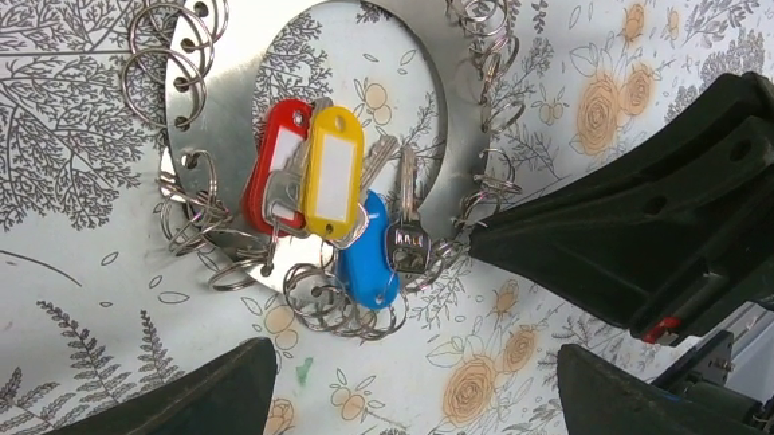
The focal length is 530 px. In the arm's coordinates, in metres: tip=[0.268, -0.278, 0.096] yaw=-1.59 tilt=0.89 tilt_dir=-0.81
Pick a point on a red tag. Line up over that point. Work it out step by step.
Red tag: pixel (287, 124)
Where the gripper would land: (289, 292)
Offset right in the image ~ 0.002 m
Offset up in the image ~ 0.062 m
Image right, in the arm's axes = (cos(yaw), sin(yaw)) = (cos(-1.59), sin(-1.59)) = (-0.019, -1.000)
Image up, in the arm's axes = (-sin(yaw), cos(yaw)) = (1.000, -0.019)
Move = offset right * image right + offset up * image up = 0.002 * (-0.019, -1.000) + 0.062 * (1.000, -0.019) = (0.062, -0.003) m
New position = tip + move = (0.268, -0.278) + (0.062, -0.003) = (0.330, -0.281) m
Distance to move = sqrt(0.062**2 + (-0.003)**2) = 0.062 m
Lined up to begin with (within 0.02 m)? 0.062 >= 0.02, so no
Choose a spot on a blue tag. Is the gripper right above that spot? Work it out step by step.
Blue tag: pixel (365, 271)
Where the gripper would land: (289, 292)
Offset right in the image ~ 0.026 m
Offset up in the image ~ 0.006 m
Image right, in the arm's axes = (cos(yaw), sin(yaw)) = (cos(-1.59), sin(-1.59)) = (-0.019, -1.000)
Image up, in the arm's axes = (-sin(yaw), cos(yaw)) = (1.000, -0.019)
Move = offset right * image right + offset up * image up = 0.026 * (-0.019, -1.000) + 0.006 * (1.000, -0.019) = (0.006, -0.026) m
New position = tip + move = (0.268, -0.278) + (0.006, -0.026) = (0.274, -0.304) m
Distance to move = sqrt(0.006**2 + (-0.026)**2) = 0.027 m
Lined up (within 0.02 m)? 0.027 >= 0.02, so no
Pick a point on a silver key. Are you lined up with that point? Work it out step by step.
Silver key: pixel (407, 240)
Where the gripper would land: (289, 292)
Offset right in the image ~ 0.047 m
Offset up in the image ~ 0.016 m
Image right, in the arm's axes = (cos(yaw), sin(yaw)) = (cos(-1.59), sin(-1.59)) = (-0.019, -1.000)
Image up, in the arm's axes = (-sin(yaw), cos(yaw)) = (1.000, -0.019)
Move = offset right * image right + offset up * image up = 0.047 * (-0.019, -1.000) + 0.016 * (1.000, -0.019) = (0.015, -0.047) m
New position = tip + move = (0.268, -0.278) + (0.015, -0.047) = (0.283, -0.325) m
Distance to move = sqrt(0.015**2 + (-0.047)**2) = 0.049 m
Lined up (within 0.02 m)? 0.049 >= 0.02, so no
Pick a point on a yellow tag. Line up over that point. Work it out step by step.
Yellow tag: pixel (332, 183)
Where the gripper would land: (289, 292)
Offset right in the image ~ 0.015 m
Offset up in the image ~ 0.041 m
Image right, in the arm's axes = (cos(yaw), sin(yaw)) = (cos(-1.59), sin(-1.59)) = (-0.019, -1.000)
Image up, in the arm's axes = (-sin(yaw), cos(yaw)) = (1.000, -0.019)
Move = offset right * image right + offset up * image up = 0.015 * (-0.019, -1.000) + 0.041 * (1.000, -0.019) = (0.041, -0.016) m
New position = tip + move = (0.268, -0.278) + (0.041, -0.016) = (0.309, -0.294) m
Distance to move = sqrt(0.041**2 + (-0.016)**2) = 0.044 m
Lined up to begin with (within 0.02 m)? 0.044 >= 0.02, so no
